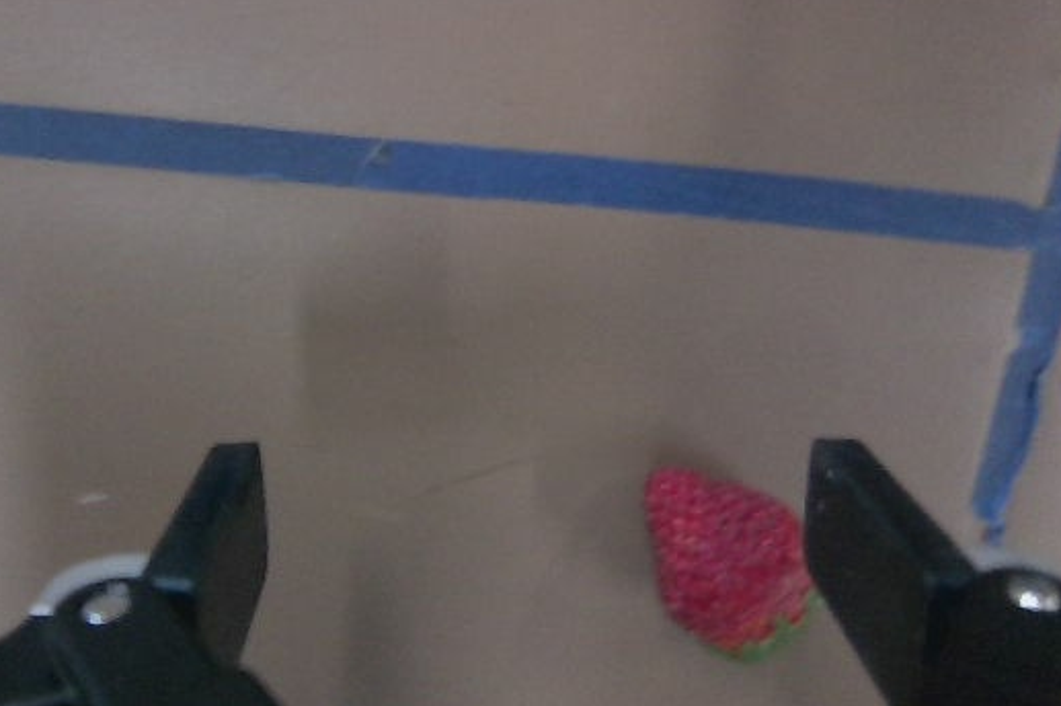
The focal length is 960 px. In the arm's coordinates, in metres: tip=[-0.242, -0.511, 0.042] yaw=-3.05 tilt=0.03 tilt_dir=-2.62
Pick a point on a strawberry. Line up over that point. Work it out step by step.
Strawberry: pixel (729, 561)
Where the gripper would land: (519, 403)
Offset right in the image ≈ 0.037 m
Offset up in the image ≈ -0.022 m
Image right, in the arm's axes = (cos(yaw), sin(yaw)) = (cos(-3.05), sin(-3.05)) = (-0.996, -0.091)
Image up, in the arm's axes = (-sin(yaw), cos(yaw)) = (0.091, -0.996)
Move = offset right · image right + offset up · image up = 0.037 · (-0.996, -0.091) + (-0.022) · (0.091, -0.996) = (-0.039, 0.019) m
Target = tip + move = (-0.242, -0.511) + (-0.039, 0.019) = (-0.281, -0.492) m
Length of the move = √((-0.039)² + 0.019²) = 0.043 m
Already lined up (within 0.02 m)? 0.043 ≥ 0.02, so no
